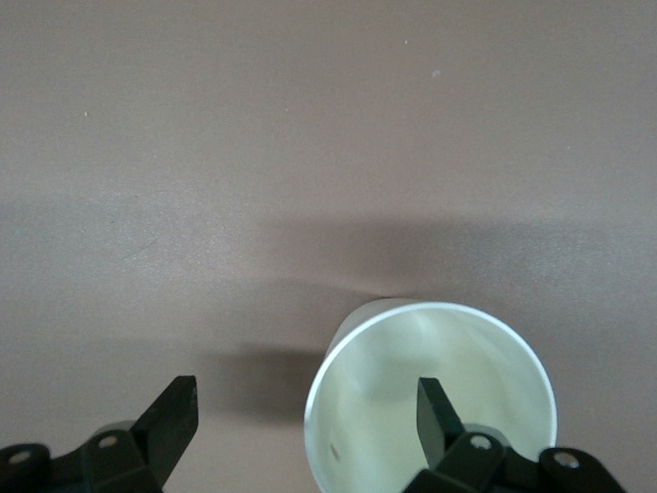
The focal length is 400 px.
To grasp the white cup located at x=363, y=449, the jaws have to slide right.
